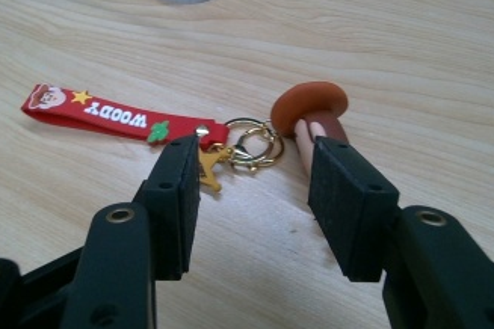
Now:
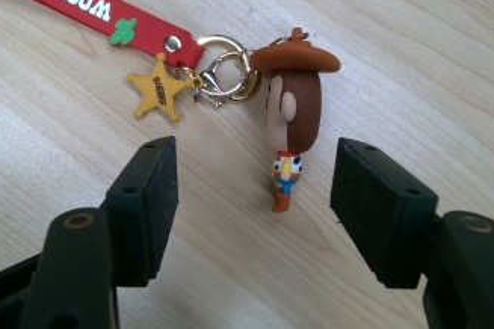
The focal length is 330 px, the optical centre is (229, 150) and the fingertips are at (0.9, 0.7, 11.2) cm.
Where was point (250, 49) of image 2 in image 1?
[267, 120]
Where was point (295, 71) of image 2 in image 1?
[313, 111]
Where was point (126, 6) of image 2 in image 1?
[158, 114]
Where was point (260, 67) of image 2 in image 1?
[281, 120]
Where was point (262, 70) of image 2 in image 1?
[283, 127]
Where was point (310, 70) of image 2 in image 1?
[325, 107]
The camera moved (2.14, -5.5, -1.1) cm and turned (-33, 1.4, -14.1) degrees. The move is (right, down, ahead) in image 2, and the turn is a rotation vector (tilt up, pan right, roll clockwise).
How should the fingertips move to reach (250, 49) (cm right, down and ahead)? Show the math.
In image 1: (267, 120)
Lens distortion: small
Without the rotation = (267, 120) rotated by (33, -1.4, 14.1) degrees = (303, -93)
Parallax in y = -93 - 49 = -142 px
Pixels from centre = -93 - 150 = -243 px
Depth = (focal length * move down - pixels from centre * move ahead) / parallax = (330 * (-5.5) - (-243) * (-1.1)) / (-142) = (-1815 - 267.3) / (-142) = -2082.3 / (-142) = 14.7 cm
Right of the camera = (x - centre x) * depth / focal length = (250 - 229) * 14.7 / 330 = 0.9 cm
Down from the camera = (y - centre y) * depth / focal length = (49 - 150) * 14.7 / 330 = -4.5 cm
From the fingertips = (right, down, depth) - fingertips = (0.9, -4.5, 14.7) - (0.9, 0.7, 11.2) = (0.0, -5.2, 3.5) cm
Between the fingers? no
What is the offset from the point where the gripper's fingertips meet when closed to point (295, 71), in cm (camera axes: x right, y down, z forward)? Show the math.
In image 1: (313, 111)
Lens distortion: small
Without the rotation = (313, 111) rotated by (33, -1.4, 14.1) degrees = (361, -90)
Parallax in y = -90 - 71 = -161 px
Pixels from centre = -90 - 150 = -240 px
Depth = (focal length * move down - pixels from centre * move ahead) / parallax = (330 * (-5.5) - (-240) * (-1.1)) / (-161) = (-1815 - 264) / (-161) = -2079 / (-161) = 12.9 cm
Right of the camera = (x - centre x) * depth / focal length = (295 - 229) * 12.9 / 330 = 2.6 cm
Down from the camera = (y - centre y) * depth / focal length = (71 - 150) * 12.9 / 330 = -3.1 cm
From the fingertips = (right, down, depth) - fingertips = (2.6, -3.1, 12.9) - (0.9, 0.7, 11.2) = (1.7, -3.8, 1.7) cm
Between the fingers? no
